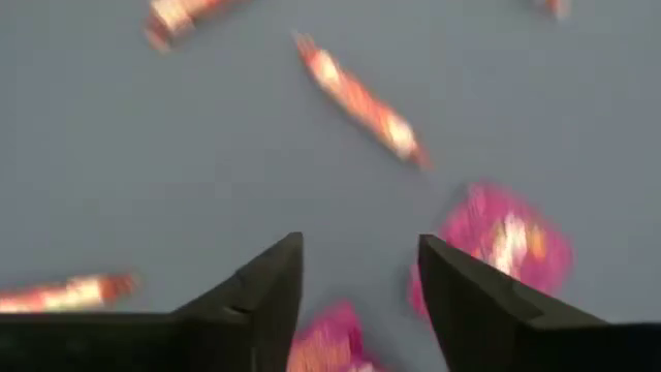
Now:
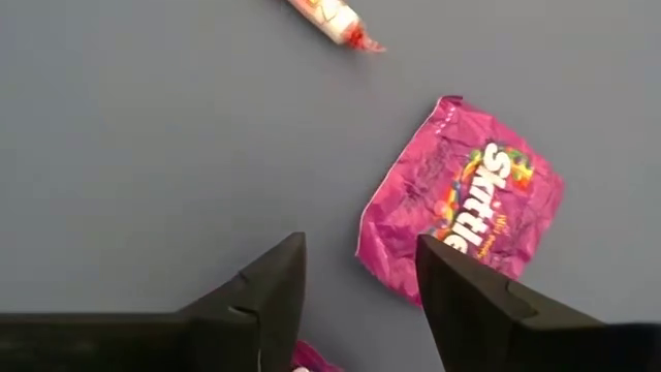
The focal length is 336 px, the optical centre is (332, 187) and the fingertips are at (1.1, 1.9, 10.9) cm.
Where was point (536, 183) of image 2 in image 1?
[548, 250]
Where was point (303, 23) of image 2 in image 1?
[375, 142]
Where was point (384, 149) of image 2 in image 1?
[428, 219]
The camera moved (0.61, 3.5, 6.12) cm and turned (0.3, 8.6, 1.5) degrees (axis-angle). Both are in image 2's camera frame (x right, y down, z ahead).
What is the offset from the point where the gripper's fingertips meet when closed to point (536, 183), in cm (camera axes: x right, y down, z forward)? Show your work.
Same point in image 1: (548, 250)
Lens distortion: small
Corrected for the turn = (548, 250) rotated by (-0.3, -8.6, -1.5) degrees = (484, 242)
Parallax in y = 242 - 183 = 59 px
Pixels from centre = 242 - 187 = 55 px
Depth = (focal length * move down - pixels from centre * move ahead) / parallax = (336 * 3.5 - 55 * 6.12) / 59 = (1176 - 336.6) / 59 = 839.4 / 59 = 14.2 cm
Right of the camera = (x - centre x) * depth / focal length = (536 - 332) * 14.2 / 336 = 8.6 cm
Down from the camera = (y - centre y) * depth / focal length = (183 - 187) * 14.2 / 336 = -0.2 cm
From the fingertips = (right, down, depth) - fingertips = (8.6, -0.2, 14.2) - (1.1, 1.9, 10.9) = (7.5, -2.1, 3.3) cm
Between the fingers? no
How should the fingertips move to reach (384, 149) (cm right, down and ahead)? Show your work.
Same point in image 1: (428, 219)
Lens distortion: small
Corrected for the turn = (428, 219) rotated by (-0.3, -8.6, -1.5) degrees = (376, 218)
Parallax in y = 218 - 149 = 69 px
Pixels from centre = 218 - 187 = 31 px
Depth = (focal length * move down - pixels from centre * move ahead) / parallax = (336 * 3.5 - 31 * 6.12) / 69 = (1176 - 189.72) / 69 = 986.28 / 69 = 14.3 cm
Right of the camera = (x - centre x) * depth / focal length = (384 - 332) * 14.3 / 336 = 2.2 cm
Down from the camera = (y - centre y) * depth / focal length = (149 - 187) * 14.3 / 336 = -1.6 cm
From the fingertips = (right, down, depth) - fingertips = (2.2, -1.6, 14.3) - (1.1, 1.9, 10.9) = (1.1, -3.5, 3.4) cm
Between the fingers? no
